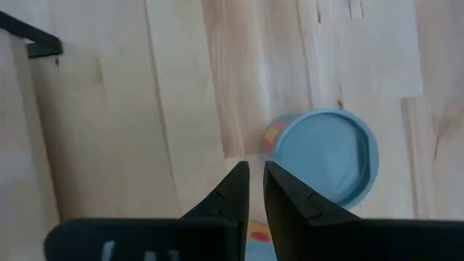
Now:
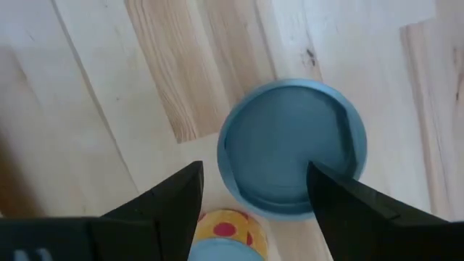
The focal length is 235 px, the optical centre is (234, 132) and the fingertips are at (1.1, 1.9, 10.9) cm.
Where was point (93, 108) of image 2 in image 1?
[157, 113]
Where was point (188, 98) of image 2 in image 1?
[241, 121]
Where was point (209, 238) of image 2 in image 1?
[251, 243]
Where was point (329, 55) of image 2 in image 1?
[353, 107]
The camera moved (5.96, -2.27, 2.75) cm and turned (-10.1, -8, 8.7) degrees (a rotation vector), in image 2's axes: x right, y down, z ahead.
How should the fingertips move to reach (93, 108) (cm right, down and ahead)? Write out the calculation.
Same point in image 1: (157, 113)
Lens distortion: small
With the camera's turn undone = (157, 113) rotated by (10.1, 8, -8.7) degrees = (185, 81)
Shift in x = 185 - 93 = 92 px
Pixels from centre = 185 - 234 = -49 px
Depth = (focal length × move right - pixels from centre × move ahead) / shift = (235 × 5.96 - (-49) × 2.75) / 92 = (1400.6 - (-134.75)) / 92 = 1535.35 / 92 = 16.7 cm
Right of the camera = (x - centre x) × depth / focal length = (93 - 234) × 16.7 / 235 = -10.0 cm
Down from the camera = (y - centre y) × depth / focal length = (108 - 132) × 16.7 / 235 = -1.7 cm
From the fingertips = (right, down, depth) - fingertips = (-10.0, -1.7, 16.7) - (1.1, 1.9, 10.9) = (-11.1, -3.6, 5.8) cm
If I closed now, would that point be between the fingertips? no
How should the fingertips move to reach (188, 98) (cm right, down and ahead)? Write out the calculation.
Same point in image 1: (241, 121)
Lens distortion: small
With the camera's turn undone = (241, 121) rotated by (10.1, 8, -8.7) degrees = (270, 75)
Shift in x = 270 - 188 = 82 px
Pixels from centre = 270 - 234 = 36 px
Depth = (focal length × move right - pixels from centre × move ahead) / shift = (235 × 5.96 - 36 × 2.75) / 82 = (1400.6 - 99) / 82 = 1301.6 / 82 = 15.9 cm
Right of the camera = (x - centre x) × depth / focal length = (188 - 234) × 15.9 / 235 = -3.1 cm
Down from the camera = (y - centre y) × depth / focal length = (98 - 132) × 15.9 / 235 = -2.3 cm
From the fingertips = (right, down, depth) - fingertips = (-3.1, -2.3, 15.9) - (1.1, 1.9, 10.9) = (-4.2, -4.2, 5.0) cm
If I closed now, would that point be between the fingertips? no
